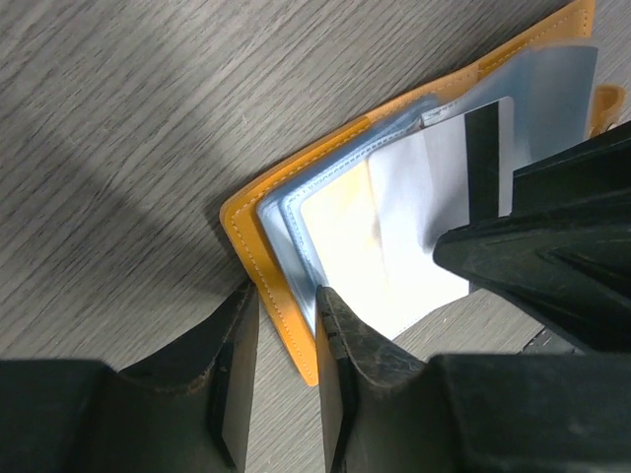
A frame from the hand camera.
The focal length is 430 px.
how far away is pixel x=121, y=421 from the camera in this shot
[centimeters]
4 centimeters.
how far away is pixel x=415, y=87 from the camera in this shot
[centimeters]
14 centimeters.
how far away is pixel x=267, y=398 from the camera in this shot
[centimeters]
19 centimeters.
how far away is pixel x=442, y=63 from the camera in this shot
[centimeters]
15 centimeters.
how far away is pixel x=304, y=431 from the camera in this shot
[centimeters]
21 centimeters.
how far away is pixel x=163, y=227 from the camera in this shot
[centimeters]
12 centimeters.
